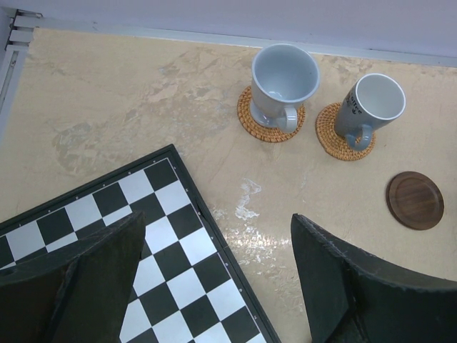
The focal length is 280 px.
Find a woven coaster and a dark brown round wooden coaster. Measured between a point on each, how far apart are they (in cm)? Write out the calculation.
Woven coaster: pixel (273, 135), depth ≈ 42.4 cm
Dark brown round wooden coaster: pixel (415, 198), depth ≈ 41.6 cm
Gap across the image ≈ 23.3 cm
Depth gap = 42.4 − 41.6 = 0.8 cm
Total distance = √(gap across the image² + depth gap²) = √(23.3² + 0.8²) = 23.3 cm
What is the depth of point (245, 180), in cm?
40.4
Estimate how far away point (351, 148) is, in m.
0.39
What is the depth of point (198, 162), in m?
0.40
